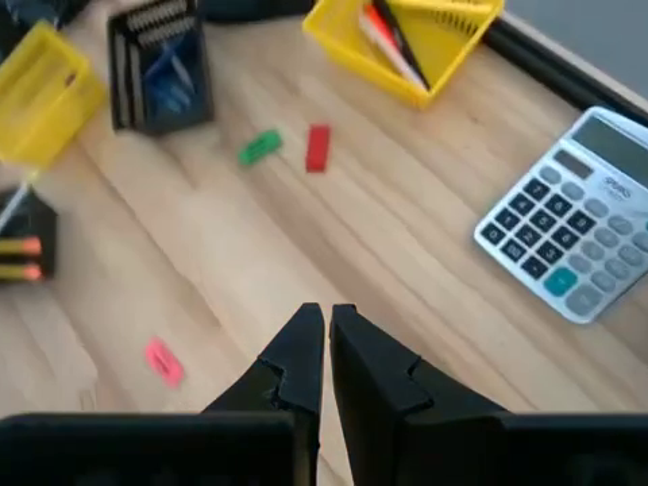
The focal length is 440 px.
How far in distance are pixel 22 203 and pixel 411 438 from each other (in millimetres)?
544

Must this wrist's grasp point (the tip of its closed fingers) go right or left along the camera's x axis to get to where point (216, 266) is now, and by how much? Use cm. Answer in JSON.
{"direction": "left", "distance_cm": 11.5}

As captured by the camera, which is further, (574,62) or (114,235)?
(114,235)

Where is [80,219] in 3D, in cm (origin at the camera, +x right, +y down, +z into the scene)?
(-29.3, -2.8, 50.2)

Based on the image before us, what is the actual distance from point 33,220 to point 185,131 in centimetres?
19.5

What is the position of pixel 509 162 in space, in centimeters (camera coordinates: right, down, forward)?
(17.1, -7.5, 42.2)

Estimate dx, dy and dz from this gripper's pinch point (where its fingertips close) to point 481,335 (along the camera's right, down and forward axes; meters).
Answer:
(0.135, 0.061, 0.283)

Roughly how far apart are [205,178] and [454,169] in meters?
0.261

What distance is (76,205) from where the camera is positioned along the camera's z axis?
0.508 meters

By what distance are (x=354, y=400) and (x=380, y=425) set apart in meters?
0.015

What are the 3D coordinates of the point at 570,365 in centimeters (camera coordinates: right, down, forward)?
(20.2, 10.1, 37.5)

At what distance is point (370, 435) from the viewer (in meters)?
0.073

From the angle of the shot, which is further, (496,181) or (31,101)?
(31,101)

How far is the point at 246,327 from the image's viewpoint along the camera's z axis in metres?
0.433

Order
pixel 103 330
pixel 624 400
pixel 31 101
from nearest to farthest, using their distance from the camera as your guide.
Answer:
1. pixel 624 400
2. pixel 103 330
3. pixel 31 101

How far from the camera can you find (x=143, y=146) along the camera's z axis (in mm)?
508

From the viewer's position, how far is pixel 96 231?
1.622 feet

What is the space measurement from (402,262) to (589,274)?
0.490 ft

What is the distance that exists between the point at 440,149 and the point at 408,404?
1.331ft

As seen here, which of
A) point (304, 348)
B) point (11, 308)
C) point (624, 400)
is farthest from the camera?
point (11, 308)

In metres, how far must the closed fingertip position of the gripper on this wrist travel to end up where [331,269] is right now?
0.322

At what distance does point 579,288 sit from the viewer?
37.2 cm

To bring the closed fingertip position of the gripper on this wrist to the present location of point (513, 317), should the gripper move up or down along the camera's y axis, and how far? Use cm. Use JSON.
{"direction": "down", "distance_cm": 4.6}

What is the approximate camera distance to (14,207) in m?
0.465

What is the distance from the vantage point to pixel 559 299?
377mm

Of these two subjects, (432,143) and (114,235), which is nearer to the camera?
(432,143)

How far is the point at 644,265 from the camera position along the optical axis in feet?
1.189
